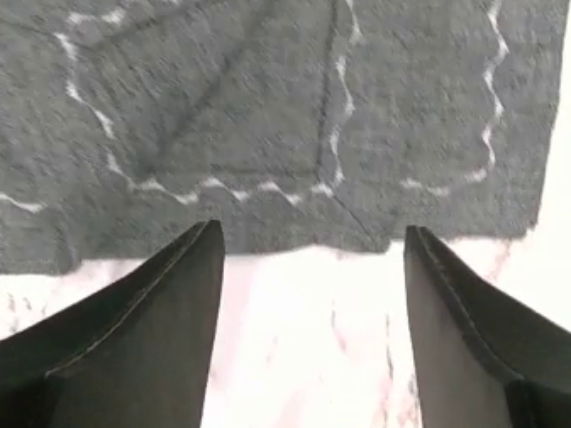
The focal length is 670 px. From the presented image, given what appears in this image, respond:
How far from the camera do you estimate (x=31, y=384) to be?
0.07 meters

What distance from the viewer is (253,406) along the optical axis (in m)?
0.24

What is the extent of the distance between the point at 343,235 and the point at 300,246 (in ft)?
0.05

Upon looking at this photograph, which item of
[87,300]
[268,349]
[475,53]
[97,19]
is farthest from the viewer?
[268,349]

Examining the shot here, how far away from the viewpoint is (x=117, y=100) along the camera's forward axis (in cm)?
18.8

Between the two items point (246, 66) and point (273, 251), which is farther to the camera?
point (273, 251)

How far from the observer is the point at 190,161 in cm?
19.6

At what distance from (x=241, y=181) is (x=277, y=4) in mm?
53

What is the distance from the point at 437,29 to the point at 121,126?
0.10 m

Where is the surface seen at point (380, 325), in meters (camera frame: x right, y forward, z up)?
(0.034, 0.238, -0.039)

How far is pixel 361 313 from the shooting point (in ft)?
0.77

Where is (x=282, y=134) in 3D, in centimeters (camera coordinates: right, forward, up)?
(-0.1, 20.0, 2.4)

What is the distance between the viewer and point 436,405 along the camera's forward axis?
104 mm

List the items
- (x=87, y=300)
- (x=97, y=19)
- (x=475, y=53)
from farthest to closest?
(x=475, y=53)
(x=97, y=19)
(x=87, y=300)

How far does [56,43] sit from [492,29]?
12.8 centimetres

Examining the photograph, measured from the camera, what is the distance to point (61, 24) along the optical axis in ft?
0.59

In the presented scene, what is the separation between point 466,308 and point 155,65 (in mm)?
125

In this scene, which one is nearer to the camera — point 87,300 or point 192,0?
point 87,300

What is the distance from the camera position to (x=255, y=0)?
0.609 ft

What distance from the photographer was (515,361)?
0.244ft

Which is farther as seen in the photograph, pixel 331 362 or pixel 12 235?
pixel 331 362

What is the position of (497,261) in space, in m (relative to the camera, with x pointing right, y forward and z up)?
(0.077, 0.238, -0.017)

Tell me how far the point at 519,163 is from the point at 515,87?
2.7 centimetres
